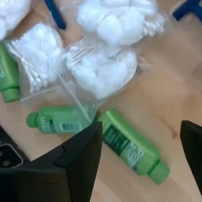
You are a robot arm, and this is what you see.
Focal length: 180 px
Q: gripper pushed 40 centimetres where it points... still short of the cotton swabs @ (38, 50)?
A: no
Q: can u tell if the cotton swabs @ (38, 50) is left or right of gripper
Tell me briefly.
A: Pretty sure it's left.
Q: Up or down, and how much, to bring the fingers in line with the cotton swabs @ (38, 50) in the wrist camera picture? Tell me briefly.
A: Offset is 3.3 centimetres up.
